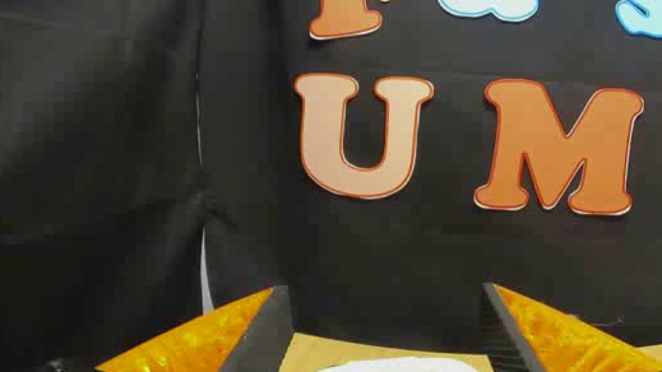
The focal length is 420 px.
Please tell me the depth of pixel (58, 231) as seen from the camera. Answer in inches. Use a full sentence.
From where the picture was taken, pixel (58, 231) is about 21.9 inches away.
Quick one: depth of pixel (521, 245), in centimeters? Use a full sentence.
Measured from the camera, pixel (521, 245) is 81.7 centimeters away.
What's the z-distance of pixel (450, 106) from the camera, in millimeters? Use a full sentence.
Pixel (450, 106) appears at a camera distance of 816 millimeters.
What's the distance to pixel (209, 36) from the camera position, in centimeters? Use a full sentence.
The camera sees pixel (209, 36) at a depth of 97.0 centimeters.
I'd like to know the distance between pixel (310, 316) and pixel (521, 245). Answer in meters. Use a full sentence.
In the real scene, pixel (310, 316) and pixel (521, 245) are separated by 0.571 meters, point to point.
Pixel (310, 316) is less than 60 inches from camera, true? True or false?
True.
